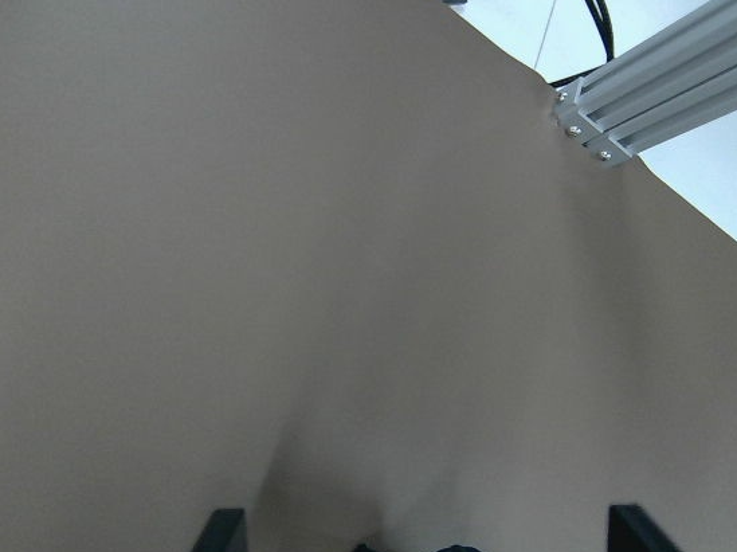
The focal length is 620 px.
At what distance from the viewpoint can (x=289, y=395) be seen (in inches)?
13.28

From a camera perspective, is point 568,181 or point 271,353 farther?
point 568,181

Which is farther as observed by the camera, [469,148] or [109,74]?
[469,148]

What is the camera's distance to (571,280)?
460 millimetres

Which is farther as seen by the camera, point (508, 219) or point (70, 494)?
point (508, 219)

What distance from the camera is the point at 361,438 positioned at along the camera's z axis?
35.2cm

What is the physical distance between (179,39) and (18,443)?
225 millimetres

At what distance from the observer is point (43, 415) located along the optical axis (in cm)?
27.9

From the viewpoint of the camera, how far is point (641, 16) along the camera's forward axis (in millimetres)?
720

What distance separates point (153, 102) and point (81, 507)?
8.10 inches

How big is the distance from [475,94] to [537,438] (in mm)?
243

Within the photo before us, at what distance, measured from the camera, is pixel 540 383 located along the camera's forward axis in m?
0.43

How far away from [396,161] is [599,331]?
0.20 m

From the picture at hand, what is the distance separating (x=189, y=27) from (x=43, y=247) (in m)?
0.15

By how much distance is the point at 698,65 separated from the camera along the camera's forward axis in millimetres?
391

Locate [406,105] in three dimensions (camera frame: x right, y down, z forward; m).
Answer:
(0.025, -0.113, 0.418)

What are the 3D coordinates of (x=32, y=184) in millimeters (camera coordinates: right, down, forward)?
(-160, -43, 301)

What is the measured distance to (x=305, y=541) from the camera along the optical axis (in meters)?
0.32

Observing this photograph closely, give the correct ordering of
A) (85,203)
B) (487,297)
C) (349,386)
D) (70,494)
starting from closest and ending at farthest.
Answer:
(70,494) < (85,203) < (349,386) < (487,297)

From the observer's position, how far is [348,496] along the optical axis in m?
0.34

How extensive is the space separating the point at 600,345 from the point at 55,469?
364 millimetres

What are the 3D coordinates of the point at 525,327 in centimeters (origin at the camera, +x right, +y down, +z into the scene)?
(10.9, 3.5, 43.0)

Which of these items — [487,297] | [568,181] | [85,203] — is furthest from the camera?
[568,181]
